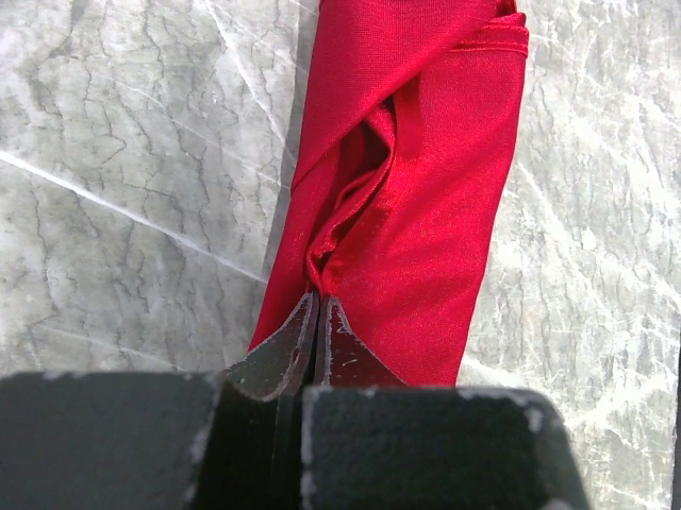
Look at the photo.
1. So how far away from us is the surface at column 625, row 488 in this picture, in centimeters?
21.6 centimeters.
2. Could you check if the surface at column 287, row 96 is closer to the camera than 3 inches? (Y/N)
N.
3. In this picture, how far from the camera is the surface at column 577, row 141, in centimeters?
19.9 centimeters.
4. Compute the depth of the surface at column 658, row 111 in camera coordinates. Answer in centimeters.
21.8 centimeters.
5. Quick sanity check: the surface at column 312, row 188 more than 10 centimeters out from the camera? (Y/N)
Y.
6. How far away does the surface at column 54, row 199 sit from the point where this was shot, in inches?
5.0 inches.
